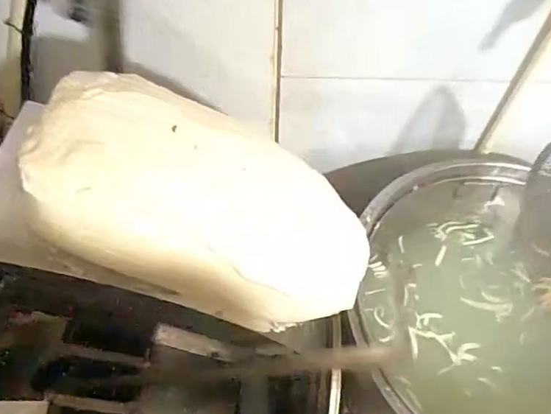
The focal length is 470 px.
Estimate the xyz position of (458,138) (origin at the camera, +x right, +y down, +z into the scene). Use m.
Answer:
(0.337, -0.125, 0.864)

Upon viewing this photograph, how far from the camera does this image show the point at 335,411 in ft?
2.21

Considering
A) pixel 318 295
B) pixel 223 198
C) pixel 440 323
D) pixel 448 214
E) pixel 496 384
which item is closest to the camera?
pixel 223 198

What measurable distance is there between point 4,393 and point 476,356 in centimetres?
72.3

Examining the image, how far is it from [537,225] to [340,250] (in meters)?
0.52

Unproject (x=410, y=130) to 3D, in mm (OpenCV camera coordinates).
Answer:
(253, -143, 881)

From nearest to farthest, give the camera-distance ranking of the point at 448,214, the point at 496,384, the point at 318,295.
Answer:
the point at 318,295 → the point at 496,384 → the point at 448,214

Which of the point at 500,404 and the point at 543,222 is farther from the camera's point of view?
the point at 543,222

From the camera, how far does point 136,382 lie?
73.7cm

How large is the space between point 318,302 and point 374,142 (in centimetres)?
47.5

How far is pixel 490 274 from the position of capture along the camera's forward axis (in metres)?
0.88

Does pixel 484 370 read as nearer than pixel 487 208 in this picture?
Yes

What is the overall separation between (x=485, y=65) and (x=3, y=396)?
86.5 centimetres

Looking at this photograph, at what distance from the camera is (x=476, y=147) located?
33.93 inches

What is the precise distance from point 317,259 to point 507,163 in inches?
20.08

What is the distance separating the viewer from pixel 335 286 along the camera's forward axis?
51.3cm

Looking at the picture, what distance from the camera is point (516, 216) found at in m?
0.86

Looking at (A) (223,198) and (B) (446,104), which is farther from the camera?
(B) (446,104)

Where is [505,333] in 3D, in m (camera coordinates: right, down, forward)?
(0.391, 0.215, 0.798)

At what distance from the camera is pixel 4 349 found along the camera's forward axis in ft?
2.19

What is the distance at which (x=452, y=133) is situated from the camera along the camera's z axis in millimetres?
862

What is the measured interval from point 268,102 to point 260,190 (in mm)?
379

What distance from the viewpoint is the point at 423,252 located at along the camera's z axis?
899 mm
